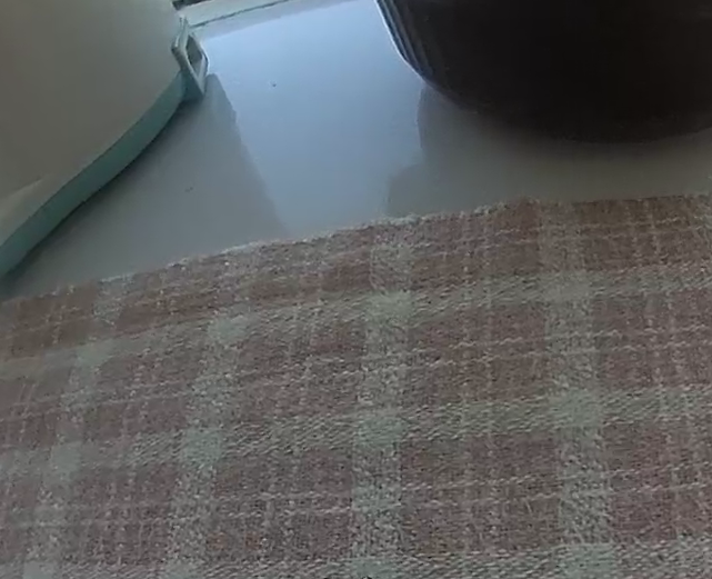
Distance of the point at (543, 513) from the lens? Answer in a sentence.
Measured from the camera, the point at (543, 513) is 14.3 cm away.
Tell me the distance from the viewpoint to the point at (642, 459). Answer in a sentence.
The image puts the point at (642, 459) at a depth of 14.5 cm.
I'd like the distance from the camera to the point at (66, 1). Answer in a sentence.
The camera's distance to the point at (66, 1) comes out to 22.7 cm.
What is the depth value of the point at (132, 212)? Answer in a sentence.
The depth of the point at (132, 212) is 26.0 cm.
The point at (644, 529) is how far from the camera? Answer in a sentence.
The point at (644, 529) has a depth from the camera of 13.5 cm.
How far does the point at (369, 418) lie from the point of view of this shot? Answer in a sentence.
The point at (369, 418) appears at a camera distance of 17.0 cm.
